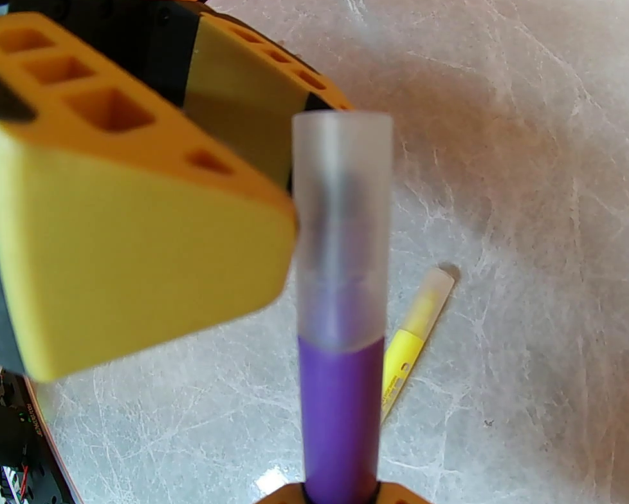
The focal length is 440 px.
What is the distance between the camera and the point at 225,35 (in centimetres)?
9.9

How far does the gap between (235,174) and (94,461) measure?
12.76 inches

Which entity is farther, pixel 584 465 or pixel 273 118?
pixel 584 465

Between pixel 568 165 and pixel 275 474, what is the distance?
0.24 m

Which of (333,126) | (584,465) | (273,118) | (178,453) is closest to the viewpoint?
(333,126)

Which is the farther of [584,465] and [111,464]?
[111,464]

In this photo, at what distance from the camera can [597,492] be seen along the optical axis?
0.14 m

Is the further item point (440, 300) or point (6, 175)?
point (440, 300)

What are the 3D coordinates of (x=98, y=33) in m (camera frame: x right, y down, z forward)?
(-0.057, -0.058, 0.091)

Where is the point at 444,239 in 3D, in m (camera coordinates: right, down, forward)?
(0.071, -0.007, 0.229)

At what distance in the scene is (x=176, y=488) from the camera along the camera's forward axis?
9.27 inches

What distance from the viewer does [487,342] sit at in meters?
0.20

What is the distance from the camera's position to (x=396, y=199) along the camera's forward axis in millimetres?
253

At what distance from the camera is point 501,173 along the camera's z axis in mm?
230

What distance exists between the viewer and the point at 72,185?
0.119 feet

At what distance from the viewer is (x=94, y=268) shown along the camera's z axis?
0.04m

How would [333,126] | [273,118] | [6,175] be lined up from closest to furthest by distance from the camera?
[6,175]
[333,126]
[273,118]

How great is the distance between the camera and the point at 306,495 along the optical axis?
0.256 ft

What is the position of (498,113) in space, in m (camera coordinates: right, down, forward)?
(0.115, -0.089, 0.247)

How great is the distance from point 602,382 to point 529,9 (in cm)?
28.2

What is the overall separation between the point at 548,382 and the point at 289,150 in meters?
0.16

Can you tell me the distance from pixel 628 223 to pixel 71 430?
42.4 centimetres

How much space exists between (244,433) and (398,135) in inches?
8.16
